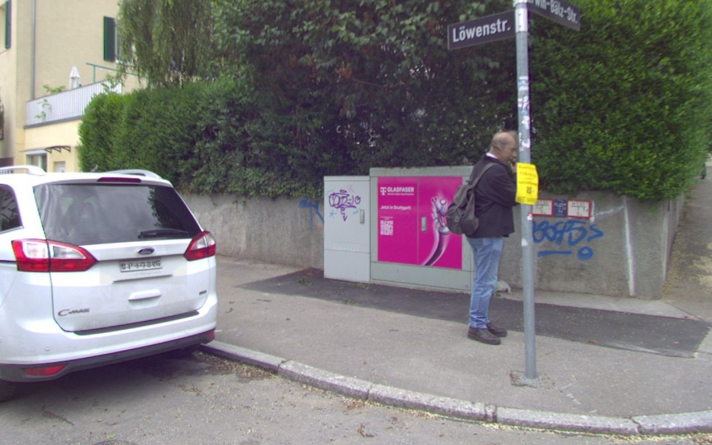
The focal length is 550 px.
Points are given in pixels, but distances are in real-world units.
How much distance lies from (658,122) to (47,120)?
688 inches

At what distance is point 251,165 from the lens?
948 cm

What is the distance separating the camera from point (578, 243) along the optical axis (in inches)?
261

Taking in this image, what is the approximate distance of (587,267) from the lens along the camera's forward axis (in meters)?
6.64

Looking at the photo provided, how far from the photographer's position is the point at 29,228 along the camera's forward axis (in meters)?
3.49

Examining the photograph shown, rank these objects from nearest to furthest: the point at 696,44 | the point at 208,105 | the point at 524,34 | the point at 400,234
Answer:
1. the point at 524,34
2. the point at 696,44
3. the point at 400,234
4. the point at 208,105

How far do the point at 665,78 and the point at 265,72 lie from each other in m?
4.85

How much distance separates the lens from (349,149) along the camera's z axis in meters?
8.22

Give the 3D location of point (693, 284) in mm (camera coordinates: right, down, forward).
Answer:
(3906, 686, 6949)

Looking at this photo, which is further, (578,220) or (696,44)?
(578,220)

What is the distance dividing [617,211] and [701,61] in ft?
5.55

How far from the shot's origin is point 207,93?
9632 millimetres

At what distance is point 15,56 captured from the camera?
18.1m

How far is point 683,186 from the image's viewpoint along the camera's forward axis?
6.17 meters

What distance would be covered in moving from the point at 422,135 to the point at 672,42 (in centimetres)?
272

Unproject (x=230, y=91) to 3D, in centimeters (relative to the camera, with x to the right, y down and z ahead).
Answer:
(-224, -225, 948)

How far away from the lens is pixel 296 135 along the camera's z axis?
27.6 feet

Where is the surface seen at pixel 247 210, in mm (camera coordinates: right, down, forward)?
(-1906, -199, 9543)

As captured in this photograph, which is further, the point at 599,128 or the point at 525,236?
the point at 599,128

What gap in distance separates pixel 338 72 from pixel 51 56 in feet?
58.1

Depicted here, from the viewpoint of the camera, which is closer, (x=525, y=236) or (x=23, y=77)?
(x=525, y=236)

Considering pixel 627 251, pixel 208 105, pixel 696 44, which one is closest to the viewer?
pixel 696 44

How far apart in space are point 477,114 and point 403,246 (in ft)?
6.00
